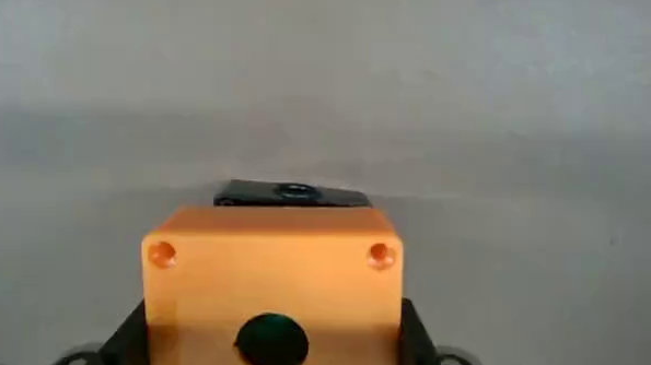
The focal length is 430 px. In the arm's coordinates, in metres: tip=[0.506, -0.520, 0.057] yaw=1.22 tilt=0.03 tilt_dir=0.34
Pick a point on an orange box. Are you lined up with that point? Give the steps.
Orange box: pixel (271, 317)
Where the gripper would land: (280, 308)
Gap right in the image ≈ -0.002 m
Gap up in the image ≈ 0.011 m, ignoring height (the point only appears below the landing spot because of the viewpoint)
Image right, in the arm's axes = (cos(yaw), sin(yaw)) = (cos(1.22), sin(1.22)) = (0.344, 0.939)
Image up, in the arm's axes = (-sin(yaw), cos(yaw)) = (-0.939, 0.344)
Move = gap right × image right + gap up × image up = -0.002 × (0.344, 0.939) + 0.011 × (-0.939, 0.344) = (-0.011, 0.002) m
Goal = tip + move = (0.506, -0.520) + (-0.011, 0.002) = (0.495, -0.518) m
Length of the move = √((-0.011)² + 0.002²) = 0.011 m
Lined up (within 0.02 m)? 0.011 < 0.02, so yes
